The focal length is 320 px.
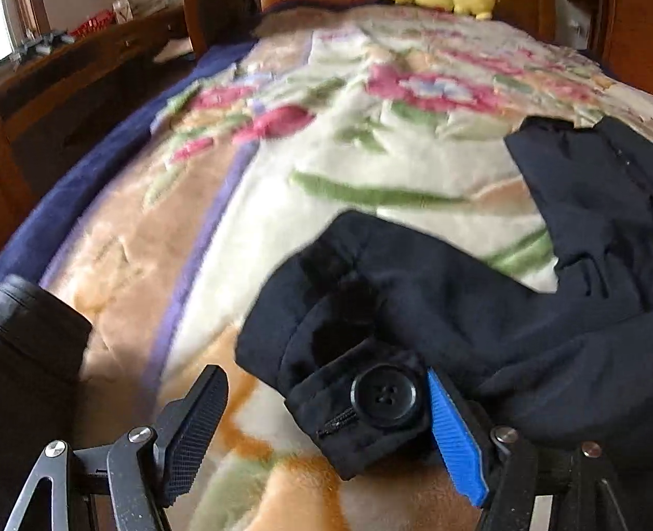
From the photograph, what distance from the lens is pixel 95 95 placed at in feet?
2.560

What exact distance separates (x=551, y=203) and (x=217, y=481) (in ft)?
0.780

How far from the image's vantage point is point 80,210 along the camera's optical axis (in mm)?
232

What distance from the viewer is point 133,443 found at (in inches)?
2.35

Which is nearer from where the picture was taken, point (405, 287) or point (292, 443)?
point (292, 443)

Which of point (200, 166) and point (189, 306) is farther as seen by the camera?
point (200, 166)

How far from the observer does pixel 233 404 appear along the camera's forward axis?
0.119 meters

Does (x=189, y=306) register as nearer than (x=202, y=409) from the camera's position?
No

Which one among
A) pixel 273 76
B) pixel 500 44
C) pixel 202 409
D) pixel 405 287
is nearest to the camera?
pixel 202 409

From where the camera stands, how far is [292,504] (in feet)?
0.297

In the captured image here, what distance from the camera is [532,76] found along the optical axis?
1.538ft

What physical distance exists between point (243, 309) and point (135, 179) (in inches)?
7.89

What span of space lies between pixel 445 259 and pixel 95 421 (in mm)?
186

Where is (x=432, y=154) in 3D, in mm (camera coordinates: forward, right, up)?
(231, 82, 88)

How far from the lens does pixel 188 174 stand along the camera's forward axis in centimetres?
24.3

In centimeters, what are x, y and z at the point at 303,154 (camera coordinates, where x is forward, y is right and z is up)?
(24.3, -1.8, 8.8)

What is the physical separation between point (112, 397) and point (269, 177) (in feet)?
0.574

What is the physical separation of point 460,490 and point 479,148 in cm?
25.2

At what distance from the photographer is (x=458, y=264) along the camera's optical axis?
0.138 m

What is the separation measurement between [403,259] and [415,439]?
0.075m

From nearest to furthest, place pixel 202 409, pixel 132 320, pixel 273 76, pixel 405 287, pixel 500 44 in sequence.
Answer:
pixel 202 409, pixel 405 287, pixel 132 320, pixel 273 76, pixel 500 44

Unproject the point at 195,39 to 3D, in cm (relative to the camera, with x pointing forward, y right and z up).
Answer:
(66.2, -35.2, 62.7)

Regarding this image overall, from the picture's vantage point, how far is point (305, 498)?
0.092m
